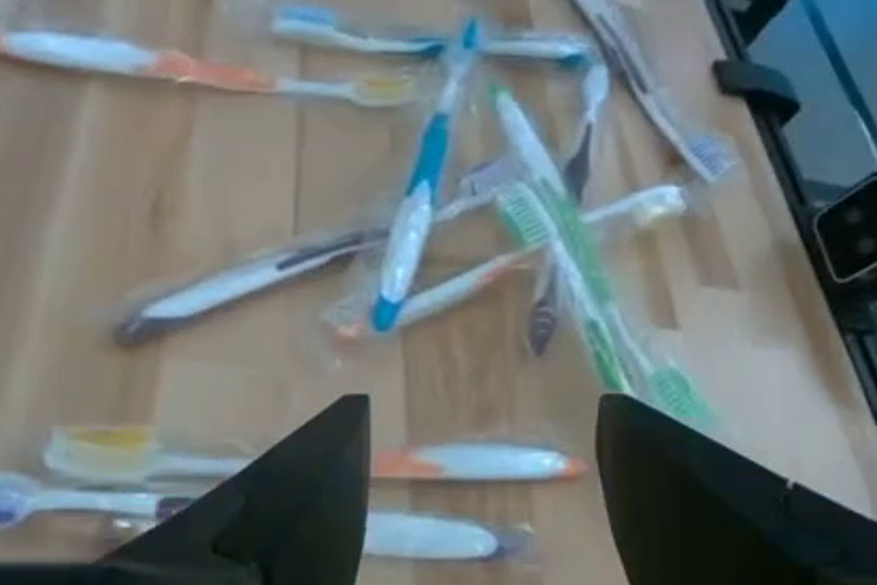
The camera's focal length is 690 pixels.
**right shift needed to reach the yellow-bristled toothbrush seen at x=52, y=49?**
No.

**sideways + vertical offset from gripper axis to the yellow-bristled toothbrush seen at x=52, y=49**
16.8 cm left, then 5.8 cm up.

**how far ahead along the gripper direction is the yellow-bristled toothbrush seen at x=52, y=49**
20.4 cm.

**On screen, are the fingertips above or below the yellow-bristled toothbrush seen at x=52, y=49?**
Below.

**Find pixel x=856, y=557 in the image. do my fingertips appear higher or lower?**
Higher.

